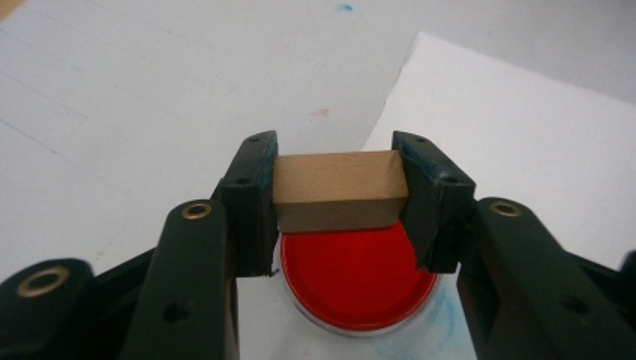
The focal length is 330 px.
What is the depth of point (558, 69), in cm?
20.1
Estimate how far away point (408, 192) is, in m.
0.08
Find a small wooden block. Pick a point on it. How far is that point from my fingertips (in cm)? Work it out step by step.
Where the fingertips would meet: pixel (332, 166), depth ≈ 10.8 cm
Small wooden block: pixel (338, 189), depth ≈ 8.3 cm
Ahead = object depth - fingertip depth = 8.3 - 10.8 = -2.5 cm
Right of the fingertips ≈ 0.0 cm
Down from the fingertips ≈ 0.7 cm
Distance = √(ahead² + right² + down²) = √((-2.5)² + 0.0² + 0.7²) = 2.6 cm
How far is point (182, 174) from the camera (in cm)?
19.9
